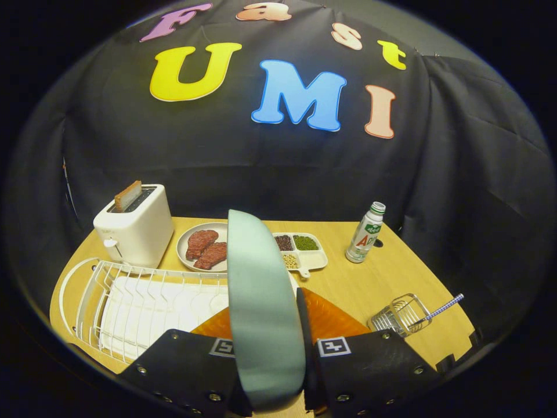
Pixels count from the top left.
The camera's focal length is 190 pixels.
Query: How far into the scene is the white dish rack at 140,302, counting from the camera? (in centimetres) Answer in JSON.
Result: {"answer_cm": 25.0}
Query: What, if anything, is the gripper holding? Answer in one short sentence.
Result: The gripper is holding a pale green, plate-like object.
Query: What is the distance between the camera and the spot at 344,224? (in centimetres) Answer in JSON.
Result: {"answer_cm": 64.4}
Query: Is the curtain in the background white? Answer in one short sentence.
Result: No, the curtain is black.
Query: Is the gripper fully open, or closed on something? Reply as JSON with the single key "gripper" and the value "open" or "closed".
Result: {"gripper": "closed"}
